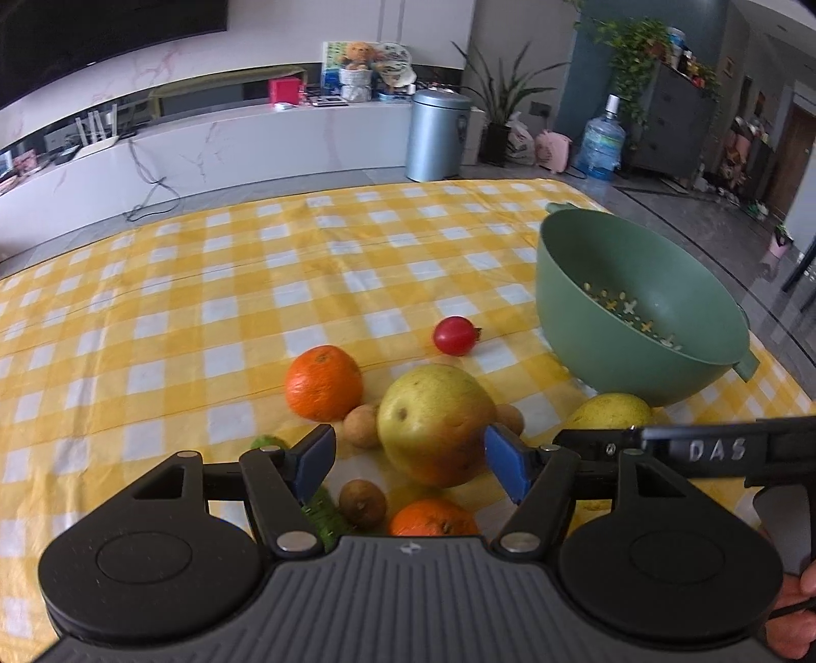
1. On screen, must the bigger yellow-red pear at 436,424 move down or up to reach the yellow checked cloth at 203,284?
Up.
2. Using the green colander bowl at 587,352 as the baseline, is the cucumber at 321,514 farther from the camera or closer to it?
Closer.
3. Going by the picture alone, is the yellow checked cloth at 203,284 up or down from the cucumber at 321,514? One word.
Up.
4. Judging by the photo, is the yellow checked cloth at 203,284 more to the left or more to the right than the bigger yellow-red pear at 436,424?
Left.
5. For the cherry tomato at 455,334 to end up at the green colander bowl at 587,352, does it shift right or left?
Right.
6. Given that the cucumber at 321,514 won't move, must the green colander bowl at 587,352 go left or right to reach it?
Left.
